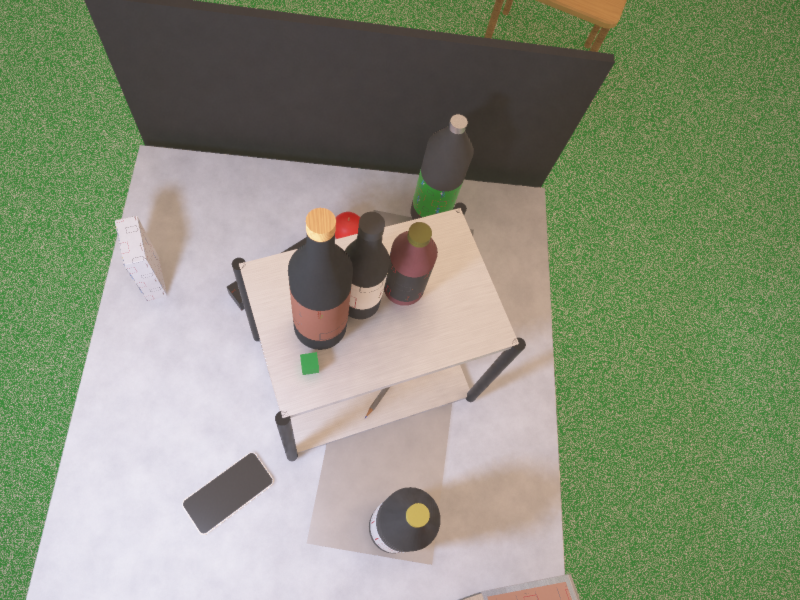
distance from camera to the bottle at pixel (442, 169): 1158 millimeters
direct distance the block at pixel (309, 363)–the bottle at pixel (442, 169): 488 millimeters
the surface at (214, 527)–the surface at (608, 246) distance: 1759 millimeters
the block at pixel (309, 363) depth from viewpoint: 857 millimeters
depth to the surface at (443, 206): 1276 millimeters
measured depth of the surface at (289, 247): 1267 millimeters
